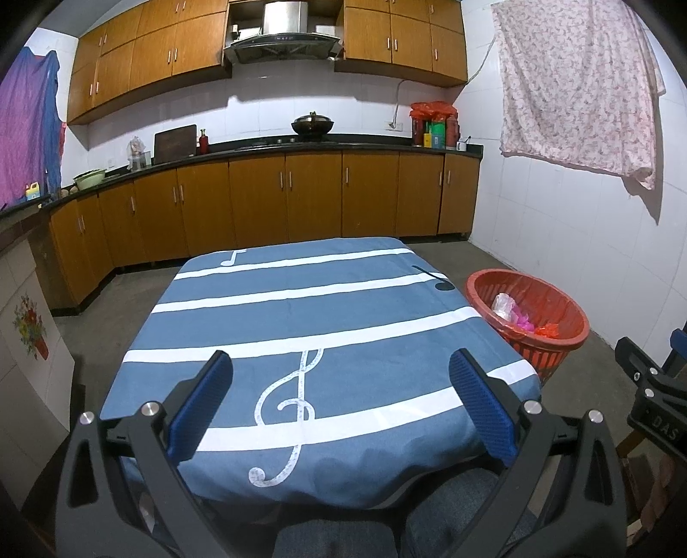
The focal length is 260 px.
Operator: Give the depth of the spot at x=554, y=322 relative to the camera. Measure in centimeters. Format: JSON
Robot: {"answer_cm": 46}
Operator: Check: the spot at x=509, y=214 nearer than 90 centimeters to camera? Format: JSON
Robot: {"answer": false}
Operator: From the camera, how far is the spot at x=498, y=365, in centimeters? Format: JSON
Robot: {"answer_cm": 28}
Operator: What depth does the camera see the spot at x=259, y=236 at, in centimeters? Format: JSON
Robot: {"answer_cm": 176}
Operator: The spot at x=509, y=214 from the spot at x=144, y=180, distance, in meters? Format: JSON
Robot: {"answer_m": 2.62}
